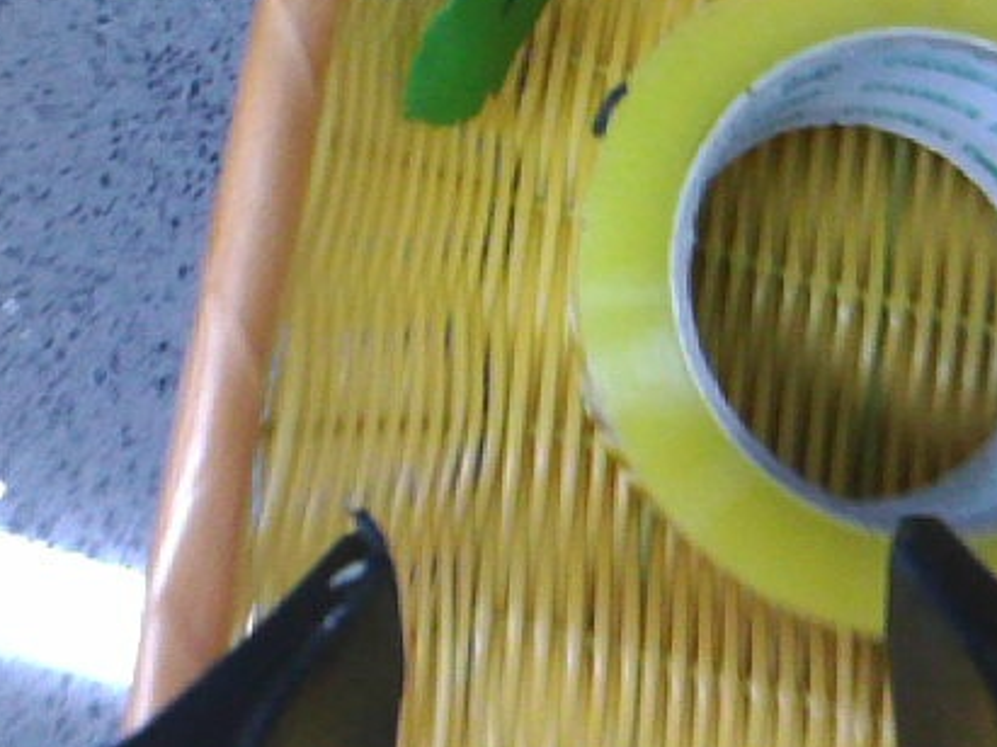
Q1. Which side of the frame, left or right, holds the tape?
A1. Right

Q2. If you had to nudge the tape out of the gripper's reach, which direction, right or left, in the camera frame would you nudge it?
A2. Right

